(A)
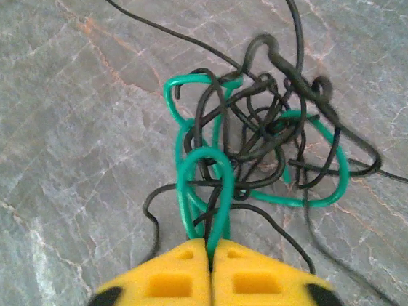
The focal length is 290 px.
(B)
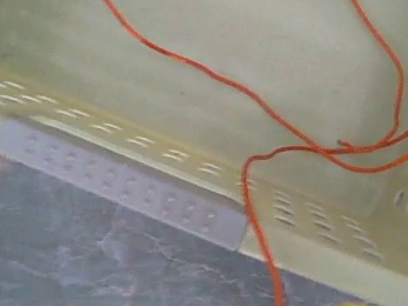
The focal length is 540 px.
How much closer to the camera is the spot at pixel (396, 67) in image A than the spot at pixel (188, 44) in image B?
9.3 cm
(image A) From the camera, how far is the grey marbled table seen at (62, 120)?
Around 13.4 cm
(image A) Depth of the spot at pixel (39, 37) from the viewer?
Around 15.1 cm
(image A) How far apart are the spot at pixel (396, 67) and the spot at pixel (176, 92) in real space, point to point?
Around 11.5 cm
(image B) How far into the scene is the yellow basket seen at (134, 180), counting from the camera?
Around 15.9 cm
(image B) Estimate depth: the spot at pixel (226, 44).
Around 23.5 cm
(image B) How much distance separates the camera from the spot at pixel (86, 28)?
Around 23.9 cm
